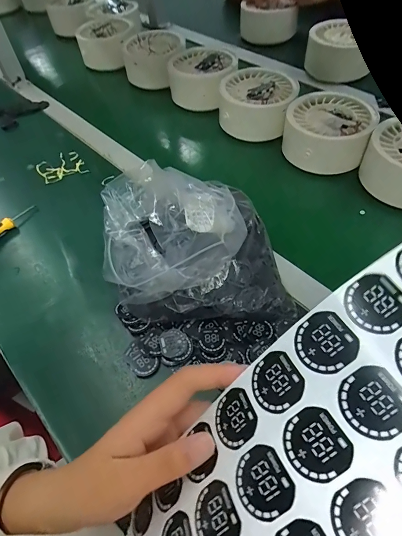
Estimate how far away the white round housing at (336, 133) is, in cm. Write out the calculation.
Opposite edges: (284, 122), (379, 122)
Actual span ≈ 15.7 cm
Apparent span = 379 − 284 = 95 px
Focal length ≈ 340 px
Depth = focal length × actual span / apparent span = 340 × 15.7 / 95 = 56.2 cm
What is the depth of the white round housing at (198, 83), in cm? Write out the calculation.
Opposite edges: (167, 68), (237, 68)
Actual span ≈ 13.9 cm
Apparent span = 237 − 167 = 70 px
Depth = focal length × actual span / apparent span = 340 × 13.9 / 70 = 67.5 cm
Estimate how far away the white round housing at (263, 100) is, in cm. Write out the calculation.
Opposite edges: (219, 94), (298, 94)
Actual span ≈ 14.4 cm
Apparent span = 298 − 219 = 79 px
Depth = focal length × actual span / apparent span = 340 × 14.4 / 79 = 62.0 cm
